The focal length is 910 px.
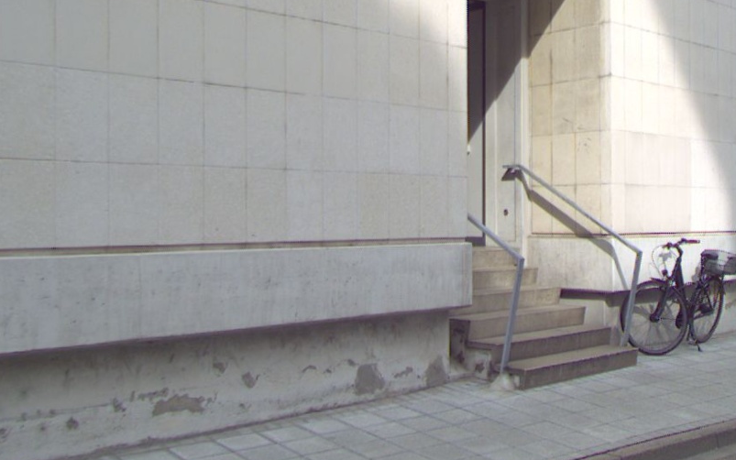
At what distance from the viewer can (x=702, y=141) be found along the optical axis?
9595 mm

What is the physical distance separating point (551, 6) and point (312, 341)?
4535 millimetres

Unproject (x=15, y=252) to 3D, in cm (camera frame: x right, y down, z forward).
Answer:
(-190, 11, 517)

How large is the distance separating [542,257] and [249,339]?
4.03 meters

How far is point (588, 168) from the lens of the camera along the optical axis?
28.9ft

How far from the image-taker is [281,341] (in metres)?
6.36

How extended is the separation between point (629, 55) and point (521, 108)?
4.10 feet

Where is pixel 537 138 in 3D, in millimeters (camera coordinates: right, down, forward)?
(1773, -912, 9331)

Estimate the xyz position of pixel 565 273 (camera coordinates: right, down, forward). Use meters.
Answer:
(1.99, 0.42, 9.00)

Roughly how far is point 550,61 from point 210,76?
441 centimetres

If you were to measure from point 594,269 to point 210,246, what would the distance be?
431 centimetres

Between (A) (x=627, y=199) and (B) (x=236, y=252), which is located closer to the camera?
(B) (x=236, y=252)

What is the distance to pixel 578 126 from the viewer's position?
890 centimetres

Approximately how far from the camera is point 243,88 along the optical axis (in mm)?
6019

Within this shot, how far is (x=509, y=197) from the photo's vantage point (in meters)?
9.56

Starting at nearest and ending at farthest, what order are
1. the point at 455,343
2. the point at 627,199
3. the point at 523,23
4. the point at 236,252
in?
the point at 236,252
the point at 455,343
the point at 627,199
the point at 523,23

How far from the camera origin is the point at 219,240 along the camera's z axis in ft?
19.5

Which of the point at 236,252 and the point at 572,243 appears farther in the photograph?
the point at 572,243

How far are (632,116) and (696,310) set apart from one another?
226cm

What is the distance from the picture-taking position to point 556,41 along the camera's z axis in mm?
9059

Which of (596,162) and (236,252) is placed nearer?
(236,252)

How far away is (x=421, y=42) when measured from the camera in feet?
22.9

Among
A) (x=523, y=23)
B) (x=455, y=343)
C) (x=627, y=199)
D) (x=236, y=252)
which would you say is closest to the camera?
(x=236, y=252)
